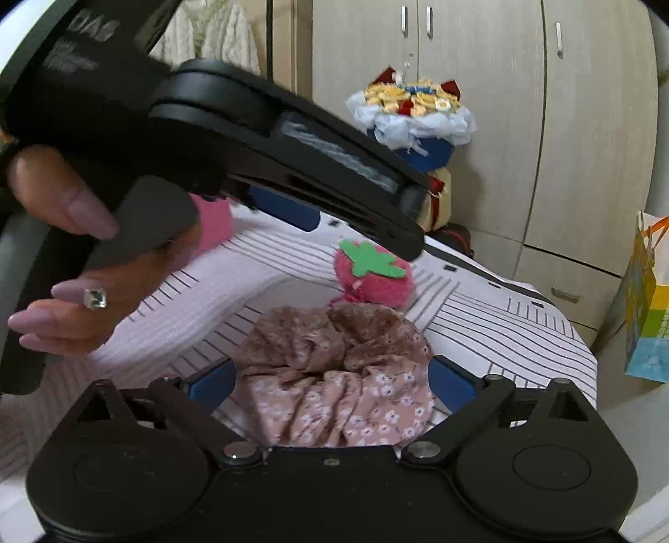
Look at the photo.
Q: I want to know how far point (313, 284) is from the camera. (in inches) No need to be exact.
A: 11 inches.
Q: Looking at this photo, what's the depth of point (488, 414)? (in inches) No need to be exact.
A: 3 inches.
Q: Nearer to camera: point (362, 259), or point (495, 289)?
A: Point (362, 259).
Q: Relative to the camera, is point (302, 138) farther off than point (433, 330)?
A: No.
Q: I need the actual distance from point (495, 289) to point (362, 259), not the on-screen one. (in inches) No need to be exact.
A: 6 inches.
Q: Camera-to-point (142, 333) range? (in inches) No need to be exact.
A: 9 inches.
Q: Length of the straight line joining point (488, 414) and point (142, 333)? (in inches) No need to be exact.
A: 10 inches.
